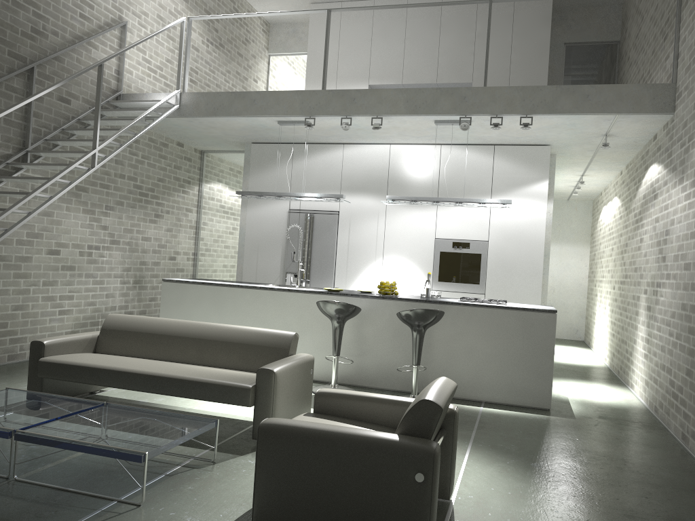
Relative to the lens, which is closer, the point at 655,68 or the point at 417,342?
the point at 417,342

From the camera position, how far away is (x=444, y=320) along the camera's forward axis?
614 cm

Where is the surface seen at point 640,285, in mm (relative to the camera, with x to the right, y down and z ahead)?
(3469, 301, 7129)

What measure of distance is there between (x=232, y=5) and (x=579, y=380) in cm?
830

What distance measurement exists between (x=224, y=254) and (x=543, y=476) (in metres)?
6.80

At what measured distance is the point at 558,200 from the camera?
13062 mm

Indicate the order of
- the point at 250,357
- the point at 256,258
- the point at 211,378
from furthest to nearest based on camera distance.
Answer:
the point at 256,258 > the point at 250,357 > the point at 211,378

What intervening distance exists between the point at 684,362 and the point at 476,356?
1.83m

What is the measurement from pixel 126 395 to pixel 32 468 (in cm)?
190

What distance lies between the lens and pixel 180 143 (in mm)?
9251

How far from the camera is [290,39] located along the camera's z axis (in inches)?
469

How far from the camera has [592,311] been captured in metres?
11.8

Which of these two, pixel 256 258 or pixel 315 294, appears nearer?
pixel 315 294

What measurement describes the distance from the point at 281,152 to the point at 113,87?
2.37 metres

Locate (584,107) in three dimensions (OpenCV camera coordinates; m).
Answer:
(2.44, -1.58, 6.20)

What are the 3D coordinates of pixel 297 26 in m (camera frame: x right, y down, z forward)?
(-0.99, -4.62, 11.89)

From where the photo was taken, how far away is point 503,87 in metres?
6.43

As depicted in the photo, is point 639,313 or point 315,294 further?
point 639,313

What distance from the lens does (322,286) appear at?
8476 mm

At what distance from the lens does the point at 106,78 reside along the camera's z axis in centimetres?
756

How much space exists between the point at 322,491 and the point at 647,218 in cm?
582

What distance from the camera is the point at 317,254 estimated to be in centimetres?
851

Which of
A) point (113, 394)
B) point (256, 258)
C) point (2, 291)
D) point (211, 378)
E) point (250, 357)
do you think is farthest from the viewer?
point (256, 258)
